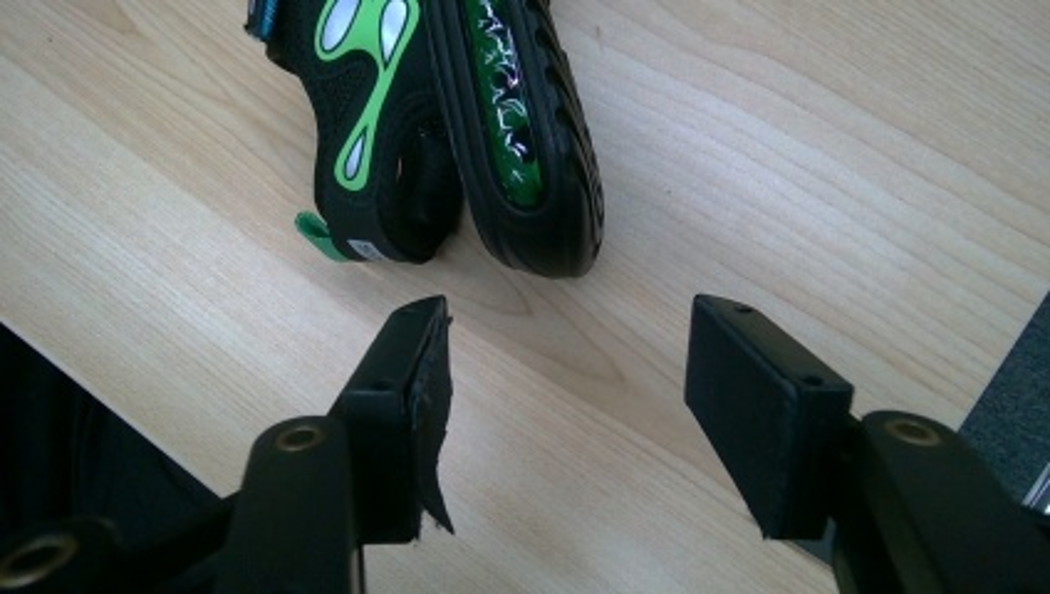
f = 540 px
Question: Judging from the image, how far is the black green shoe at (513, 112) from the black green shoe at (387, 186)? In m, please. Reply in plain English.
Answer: It's about 0.043 m.

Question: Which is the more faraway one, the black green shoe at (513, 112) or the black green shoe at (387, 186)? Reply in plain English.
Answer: I think the black green shoe at (387, 186).

